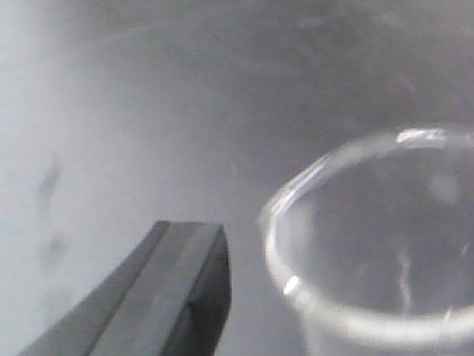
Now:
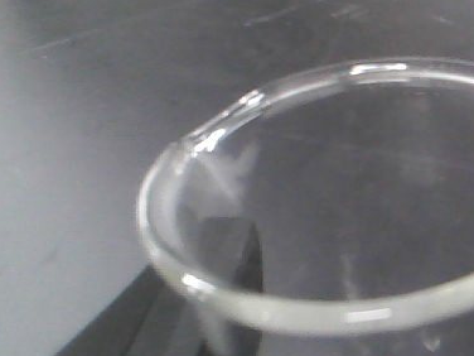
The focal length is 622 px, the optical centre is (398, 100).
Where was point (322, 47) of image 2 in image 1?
[367, 50]
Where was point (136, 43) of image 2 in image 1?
[205, 37]
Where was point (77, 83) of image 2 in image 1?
[160, 70]
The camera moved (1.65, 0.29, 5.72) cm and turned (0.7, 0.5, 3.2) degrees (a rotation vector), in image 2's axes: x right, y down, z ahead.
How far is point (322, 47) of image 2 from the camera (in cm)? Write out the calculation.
In image 1: (367, 50)
Lens distortion: small
Without the rotation = (367, 50) rotated by (-0.7, -0.5, -3.2) degrees = (359, 60)
Parallax in x = 359 - 322 = 37 px
Pixels from centre = 359 - 398 = -39 px
Depth = (focal length * move right - pixels from centre * move ahead) / parallax = (622 * 1.65 - (-39) * 5.72) / 37 = (1026.3 - (-223.08)) / 37 = 1249.38 / 37 = 33.8 cm
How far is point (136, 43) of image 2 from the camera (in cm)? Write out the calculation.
In image 1: (205, 37)
Lens distortion: small
Without the rotation = (205, 37) rotated by (-0.7, -0.5, -3.2) degrees = (196, 56)
Parallax in x = 196 - 136 = 60 px
Pixels from centre = 196 - 398 = -202 px
Depth = (focal length * move right - pixels from centre * move ahead) / parallax = (622 * 1.65 - (-202) * 5.72) / 60 = (1026.3 - (-1155.44)) / 60 = 2181.74 / 60 = 36.4 cm
